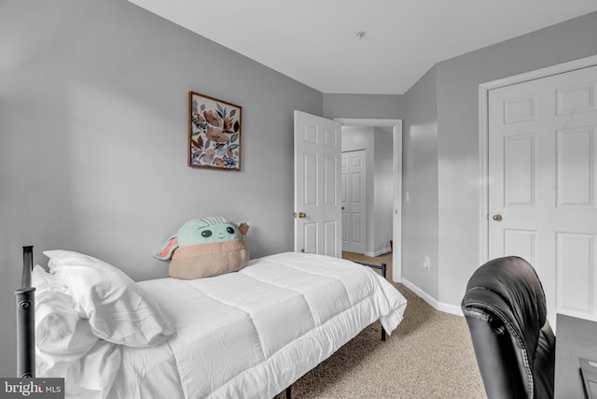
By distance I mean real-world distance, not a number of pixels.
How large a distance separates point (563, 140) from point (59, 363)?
3329mm

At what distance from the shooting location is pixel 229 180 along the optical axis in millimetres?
2555

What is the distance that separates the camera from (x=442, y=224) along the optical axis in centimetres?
283

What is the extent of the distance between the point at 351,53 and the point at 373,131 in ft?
8.95

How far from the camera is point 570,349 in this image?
758 mm

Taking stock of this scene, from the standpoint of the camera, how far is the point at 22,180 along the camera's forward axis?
5.00ft

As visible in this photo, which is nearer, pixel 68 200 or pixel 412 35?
pixel 68 200

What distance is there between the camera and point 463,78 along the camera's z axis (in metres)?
2.70

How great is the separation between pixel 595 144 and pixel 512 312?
7.74ft

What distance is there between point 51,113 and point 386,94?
3.43 meters

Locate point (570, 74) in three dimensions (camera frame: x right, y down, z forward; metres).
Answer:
(2.17, -1.00, 2.18)

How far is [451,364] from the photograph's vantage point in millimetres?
1867

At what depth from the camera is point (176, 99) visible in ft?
7.13

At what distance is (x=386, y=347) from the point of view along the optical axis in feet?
6.89

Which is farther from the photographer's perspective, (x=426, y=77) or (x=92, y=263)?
(x=426, y=77)

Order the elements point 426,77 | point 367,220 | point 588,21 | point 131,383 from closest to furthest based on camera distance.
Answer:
point 131,383 < point 588,21 < point 426,77 < point 367,220

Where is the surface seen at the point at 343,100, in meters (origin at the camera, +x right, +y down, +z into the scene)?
(0.60, -1.31, 3.62)

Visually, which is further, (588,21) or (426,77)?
(426,77)

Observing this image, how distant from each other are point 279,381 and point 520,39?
3225mm

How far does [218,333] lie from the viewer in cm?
119

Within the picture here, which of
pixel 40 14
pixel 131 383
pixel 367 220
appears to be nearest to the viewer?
pixel 131 383

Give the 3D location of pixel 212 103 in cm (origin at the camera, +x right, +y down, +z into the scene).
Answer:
(-75, -84, 239)

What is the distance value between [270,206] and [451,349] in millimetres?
1992
